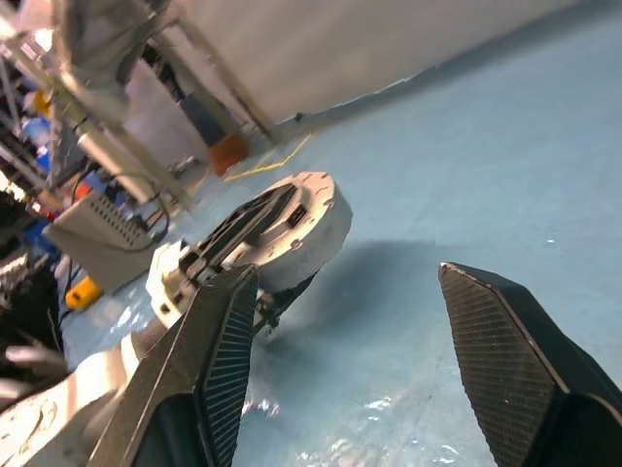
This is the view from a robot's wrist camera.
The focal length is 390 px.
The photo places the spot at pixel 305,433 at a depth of 21.1 cm.
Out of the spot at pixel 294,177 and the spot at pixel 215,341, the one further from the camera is the spot at pixel 294,177.
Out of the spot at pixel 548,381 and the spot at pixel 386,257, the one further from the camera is the spot at pixel 386,257.
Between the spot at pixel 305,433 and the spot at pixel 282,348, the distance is 7.1 cm.
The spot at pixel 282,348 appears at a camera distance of 27.4 cm.
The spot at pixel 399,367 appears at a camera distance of 20.9 cm.
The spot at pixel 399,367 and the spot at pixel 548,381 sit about 15.7 cm from each other.
